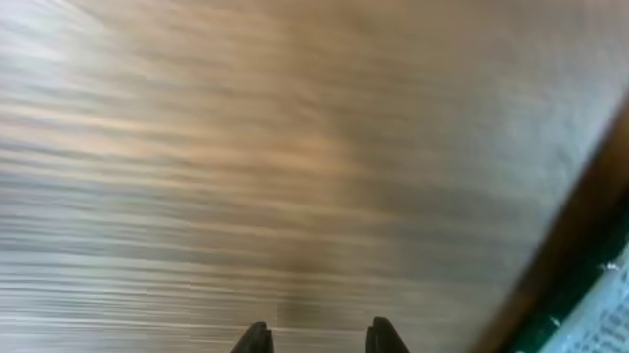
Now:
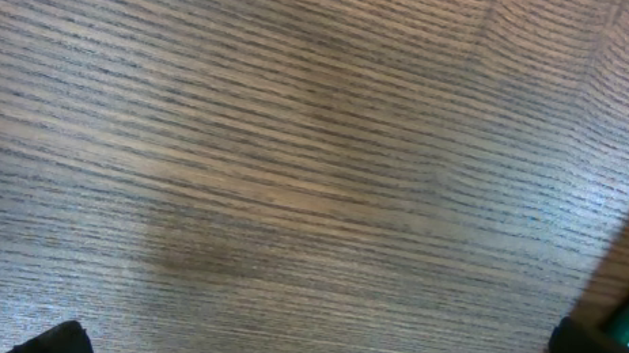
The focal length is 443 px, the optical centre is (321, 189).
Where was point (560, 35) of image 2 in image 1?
out of view
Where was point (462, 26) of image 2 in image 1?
out of view
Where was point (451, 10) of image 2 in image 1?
out of view
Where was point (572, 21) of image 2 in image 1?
out of view
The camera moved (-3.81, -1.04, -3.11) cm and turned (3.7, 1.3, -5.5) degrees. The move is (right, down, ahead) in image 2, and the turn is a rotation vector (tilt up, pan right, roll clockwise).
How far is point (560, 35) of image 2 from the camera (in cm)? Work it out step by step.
Same point in image 1: out of view, so can't triangulate
Depth ≈ 12.9 cm
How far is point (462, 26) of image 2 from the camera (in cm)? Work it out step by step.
Same point in image 1: out of view, so can't triangulate
Depth ≈ 12.3 cm
